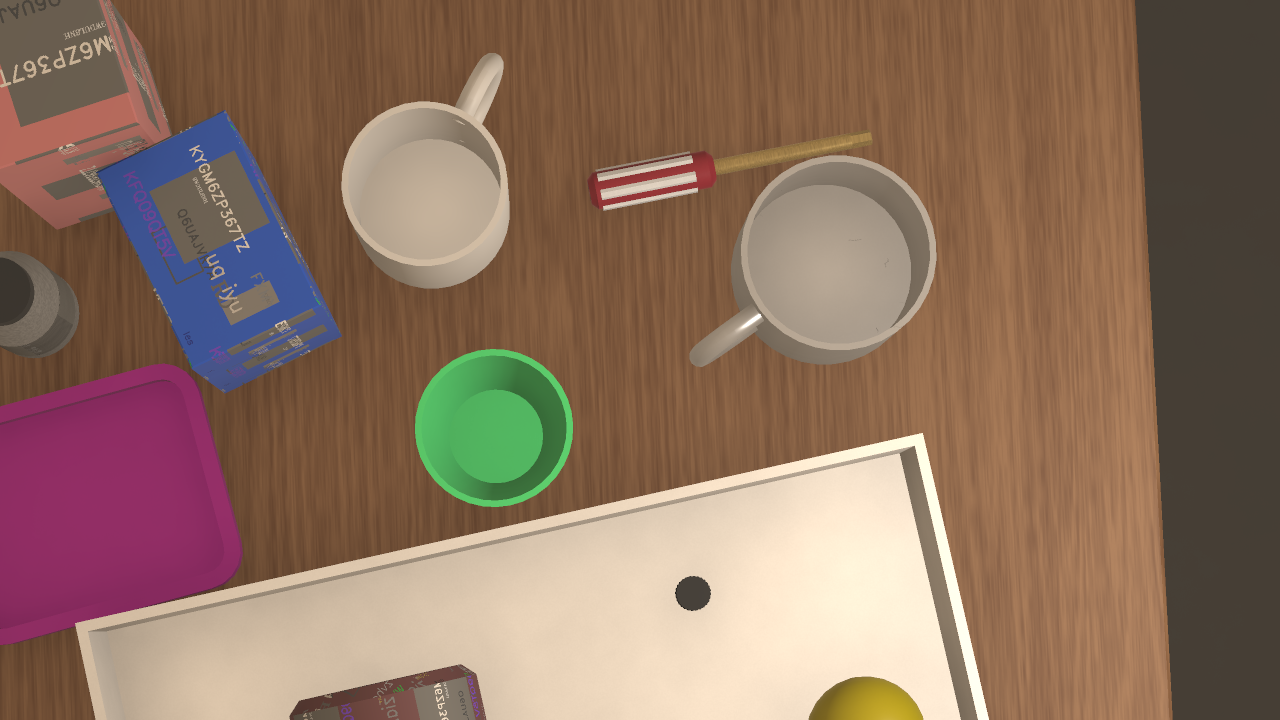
What depth does the camera see the cup at (494, 428) at?
1.74 m
What depth does the camera see the box at (218, 253) at?
1.58 m
What depth does the camera see the mug at (828, 263) at?
1.75 m
What depth does the camera see the point at (1114, 522) at?
1.75 m
